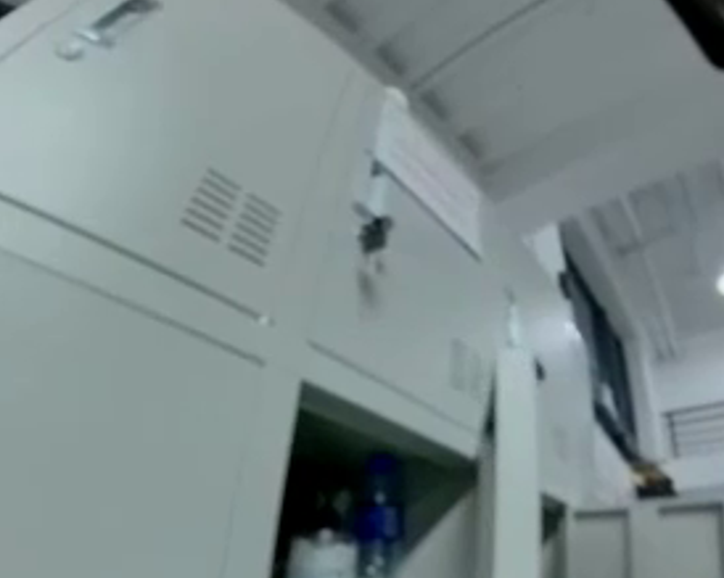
Prompt: The point at (574, 526) — depth? Answer in a sentence.
Response: From where the picture was taken, the point at (574, 526) is about 506 millimetres away.

Prompt: What is the depth value of the point at (651, 270)? Answer in a sentence.
Response: From the lens, the point at (651, 270) is about 4601 millimetres away.

Prompt: how far away is the point at (194, 318) from the camera in this shot
Answer in a sentence.
Response: The distance from the camera to the point at (194, 318) is 242 millimetres.

Prompt: Camera-to-point at (598, 223) range? Answer in a sentence.
Response: Relative to the camera, the point at (598, 223) sits at a depth of 4337 millimetres.

Prompt: What depth would a depth sensor at the camera report for the point at (402, 307)? Answer in a sentence.
Response: The camera sees the point at (402, 307) at a depth of 398 millimetres.

Prompt: Is the camera closer to the point at (252, 515) than to the point at (350, 207)? True or false?
Response: true

Prompt: How far is the point at (252, 515) from the point at (194, 318)? Answer in a sentence.
Response: The 3D distance between the point at (252, 515) and the point at (194, 318) comes to 127 millimetres.

